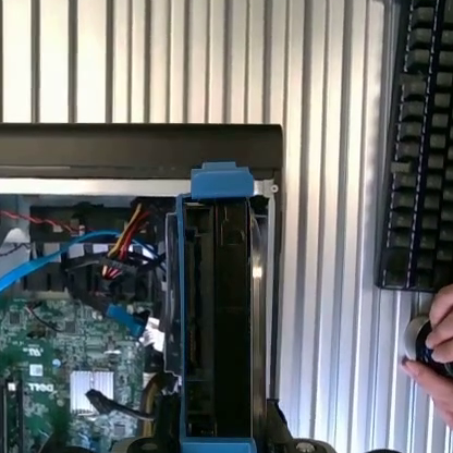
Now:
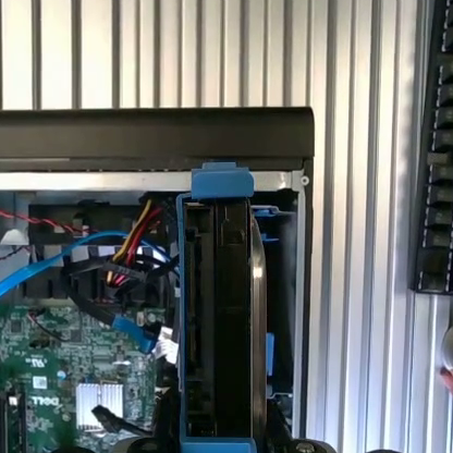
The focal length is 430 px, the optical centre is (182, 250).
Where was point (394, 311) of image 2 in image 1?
[362, 306]
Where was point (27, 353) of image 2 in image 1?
[25, 343]
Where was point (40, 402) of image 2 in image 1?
[36, 388]
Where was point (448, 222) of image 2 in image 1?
[408, 225]
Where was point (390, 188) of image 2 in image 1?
[358, 193]
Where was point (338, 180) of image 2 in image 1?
[311, 185]
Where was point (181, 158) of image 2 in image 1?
[169, 167]
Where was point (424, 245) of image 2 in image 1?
[387, 245]
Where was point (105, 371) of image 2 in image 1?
[97, 360]
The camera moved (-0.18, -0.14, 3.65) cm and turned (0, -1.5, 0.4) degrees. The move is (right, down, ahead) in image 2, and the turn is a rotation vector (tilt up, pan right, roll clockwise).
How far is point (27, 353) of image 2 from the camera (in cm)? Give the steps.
In image 1: (25, 343)
Lens distortion: small
With the camera's turn undone = (25, 343) rotated by (0, 1.5, -0.4) degrees = (38, 343)
Disparity in x = 38 - 27 = 11 px
Pixels from centre = 38 - 182 = -144 px
Depth = (focal length * move right - pixels from centre * move ahead) / disparity = (430 * (-0.18) - (-144) * 3.65) / 11 = (-77.4 - (-525.6)) / 11 = 448.2 / 11 = 40.7 cm
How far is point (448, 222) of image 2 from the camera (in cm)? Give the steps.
In image 1: (408, 225)
Lens distortion: small
With the camera's turn undone = (408, 225) rotated by (0, 1.5, -0.4) degrees = (422, 223)
Disparity in x = 422 - 448 = -26 px
Pixels from centre = 422 - 182 = 240 px
Depth = (focal length * move right - pixels from centre * move ahead) / disparity = (430 * (-0.18) - 240 * 3.65) / (-26) = (-77.4 - 876) / (-26) = -953.4 / (-26) = 36.7 cm
